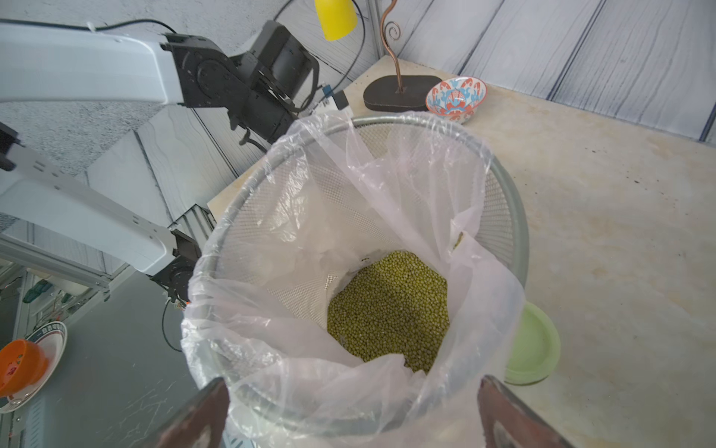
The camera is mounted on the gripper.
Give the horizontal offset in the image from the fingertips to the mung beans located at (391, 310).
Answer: With respect to the gripper tips, the lateral displacement of the mung beans located at (391, 310) is 5.1 centimeters to the right.
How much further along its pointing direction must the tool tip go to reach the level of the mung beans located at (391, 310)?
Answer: The forward offset of the mung beans located at (391, 310) from the gripper's fingertips along the tool axis is 21.9 centimeters.
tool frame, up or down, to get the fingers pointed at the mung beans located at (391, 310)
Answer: For pointing at the mung beans located at (391, 310), the required vertical shift in the gripper's own frame is down.
